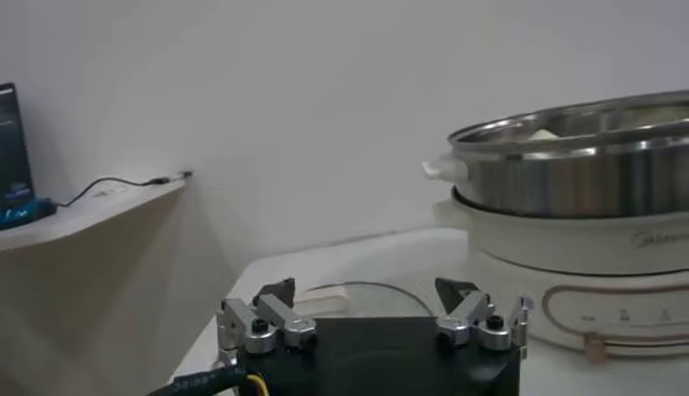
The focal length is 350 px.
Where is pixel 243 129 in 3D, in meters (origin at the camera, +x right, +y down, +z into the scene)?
(-0.215, -0.148, 0.730)

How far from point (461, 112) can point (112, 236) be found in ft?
2.656

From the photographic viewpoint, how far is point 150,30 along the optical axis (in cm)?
68.6

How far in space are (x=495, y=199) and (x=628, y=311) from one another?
147mm

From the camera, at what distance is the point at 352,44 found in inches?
26.88

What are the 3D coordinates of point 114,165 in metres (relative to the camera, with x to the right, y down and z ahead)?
(-0.503, -0.078, 0.755)

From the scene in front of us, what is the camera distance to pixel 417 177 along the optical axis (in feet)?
2.450

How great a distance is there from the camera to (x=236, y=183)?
0.759m

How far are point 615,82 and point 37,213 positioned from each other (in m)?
1.053

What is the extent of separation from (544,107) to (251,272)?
0.680 metres

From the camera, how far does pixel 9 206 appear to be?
0.719 meters

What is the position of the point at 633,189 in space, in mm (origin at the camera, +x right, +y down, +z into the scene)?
(230, -9, 281)

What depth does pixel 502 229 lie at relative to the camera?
362mm

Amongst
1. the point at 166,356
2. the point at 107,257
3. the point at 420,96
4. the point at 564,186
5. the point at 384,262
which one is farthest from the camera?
the point at 166,356

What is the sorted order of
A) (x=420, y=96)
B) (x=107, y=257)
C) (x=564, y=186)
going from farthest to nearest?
(x=107, y=257), (x=420, y=96), (x=564, y=186)

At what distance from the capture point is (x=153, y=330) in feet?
2.808

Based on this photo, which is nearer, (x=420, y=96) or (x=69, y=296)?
(x=420, y=96)

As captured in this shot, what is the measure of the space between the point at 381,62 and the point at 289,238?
1.363ft

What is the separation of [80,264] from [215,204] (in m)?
0.365

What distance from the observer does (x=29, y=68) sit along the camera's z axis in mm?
710

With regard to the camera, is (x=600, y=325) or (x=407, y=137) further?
(x=407, y=137)

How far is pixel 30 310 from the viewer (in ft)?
2.783

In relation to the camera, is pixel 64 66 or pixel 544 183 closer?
pixel 544 183
